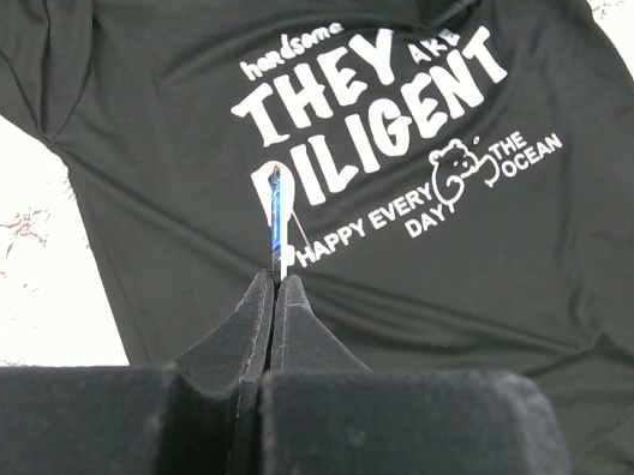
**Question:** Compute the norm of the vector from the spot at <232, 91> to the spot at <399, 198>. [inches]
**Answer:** Close to 5.9 in.

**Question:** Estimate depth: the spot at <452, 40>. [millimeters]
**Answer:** 388 mm, roughly.

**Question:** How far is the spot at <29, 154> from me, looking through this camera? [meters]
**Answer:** 0.324 m, roughly.

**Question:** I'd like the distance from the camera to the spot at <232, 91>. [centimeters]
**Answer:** 35.1 cm or so.

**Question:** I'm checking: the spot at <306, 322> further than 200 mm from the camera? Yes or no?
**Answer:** No

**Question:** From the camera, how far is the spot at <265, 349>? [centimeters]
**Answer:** Approximately 8.8 cm.

